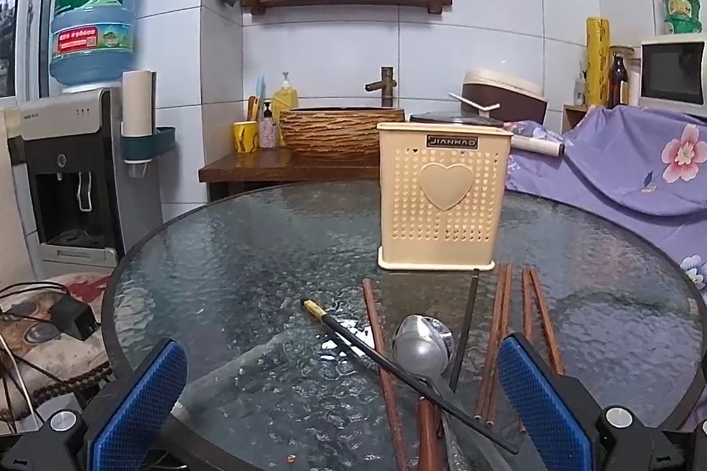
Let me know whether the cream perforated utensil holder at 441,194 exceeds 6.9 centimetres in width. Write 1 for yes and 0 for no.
1
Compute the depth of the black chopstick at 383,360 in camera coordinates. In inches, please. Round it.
11 inches.
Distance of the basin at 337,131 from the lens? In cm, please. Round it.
The basin at 337,131 sits about 102 centimetres away.
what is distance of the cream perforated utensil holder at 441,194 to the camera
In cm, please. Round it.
It's about 39 centimetres away.
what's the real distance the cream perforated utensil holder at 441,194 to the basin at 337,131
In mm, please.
Around 675 millimetres, point to point.
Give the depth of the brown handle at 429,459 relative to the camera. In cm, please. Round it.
Roughly 18 centimetres.
